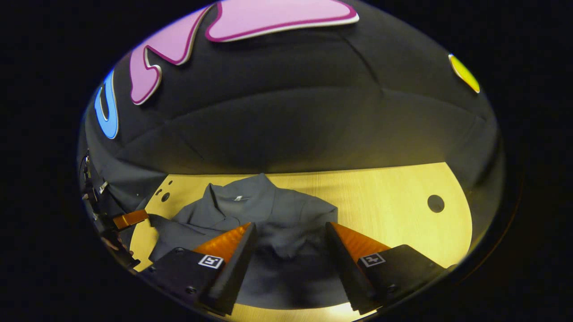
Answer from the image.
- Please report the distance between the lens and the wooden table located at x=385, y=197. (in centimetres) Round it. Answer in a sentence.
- The wooden table located at x=385, y=197 has a depth from the camera of 24 cm.
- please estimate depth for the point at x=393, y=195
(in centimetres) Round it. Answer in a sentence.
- The point at x=393, y=195 lies at roughly 24 cm from the camera.
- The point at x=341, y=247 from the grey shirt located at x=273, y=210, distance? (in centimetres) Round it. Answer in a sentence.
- The direct distance between the point at x=341, y=247 and the grey shirt located at x=273, y=210 works out to 21 cm.
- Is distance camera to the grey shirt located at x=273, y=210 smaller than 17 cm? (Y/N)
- N
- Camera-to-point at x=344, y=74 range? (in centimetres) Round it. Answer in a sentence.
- The camera sees the point at x=344, y=74 at a depth of 12 cm.
